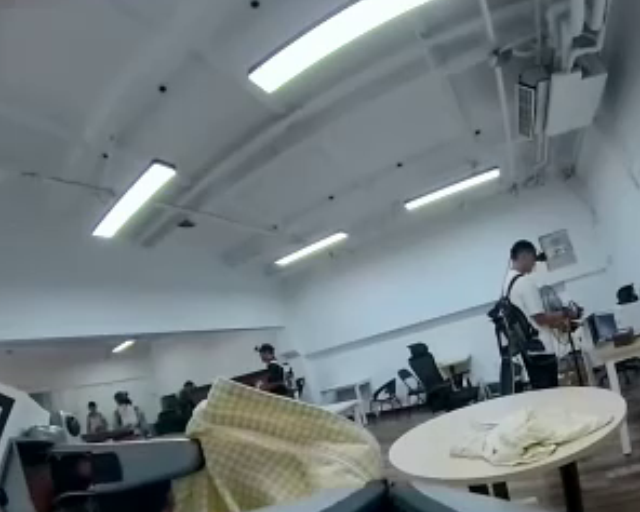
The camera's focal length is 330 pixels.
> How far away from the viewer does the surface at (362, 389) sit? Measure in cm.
approximately 591.5 centimeters
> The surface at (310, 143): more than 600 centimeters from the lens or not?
no
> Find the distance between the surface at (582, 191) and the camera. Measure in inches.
approximately 170.4 inches
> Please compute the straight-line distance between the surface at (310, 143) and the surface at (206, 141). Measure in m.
approximately 1.163 meters
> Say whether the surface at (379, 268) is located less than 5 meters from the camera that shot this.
no
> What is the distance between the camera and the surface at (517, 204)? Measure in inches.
approximately 193.0 inches
